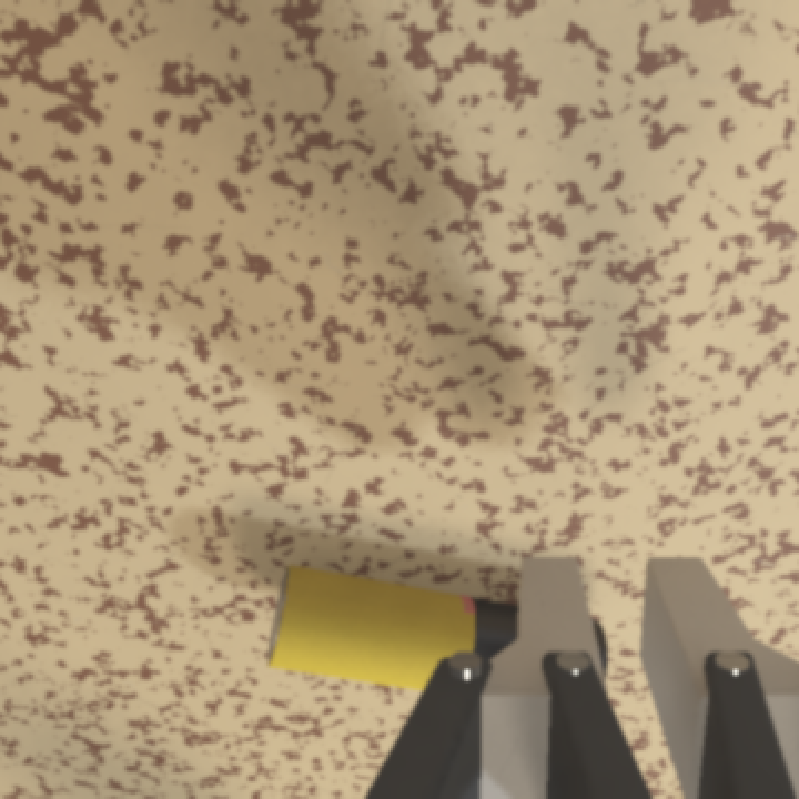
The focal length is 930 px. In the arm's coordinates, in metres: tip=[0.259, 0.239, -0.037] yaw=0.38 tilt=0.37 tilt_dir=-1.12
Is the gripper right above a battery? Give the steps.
Battery: pixel (385, 629)
Where the gripper would land: (589, 500)
Offset right in the picture ≈ -0.041 m
Offset up in the picture ≈ -0.020 m
Picture right, in the arm's axes = (cos(yaw), sin(yaw)) = (cos(0.38), sin(0.38)) = (0.929, 0.371)
Picture up, in the arm's axes = (-sin(yaw), cos(yaw)) = (-0.371, 0.929)
Move = offset right × picture right + offset up × picture up = -0.041 × (0.929, 0.371) + (-0.020) × (-0.371, 0.929) = (-0.031, -0.034) m
Target = tip + move = (0.259, 0.239) + (-0.031, -0.034) = (0.228, 0.205) m
Length of the move = √((-0.031)² + (-0.034)²) = 0.046 m
Lined up (within 0.02 m)? 0.046 ≥ 0.02, so no
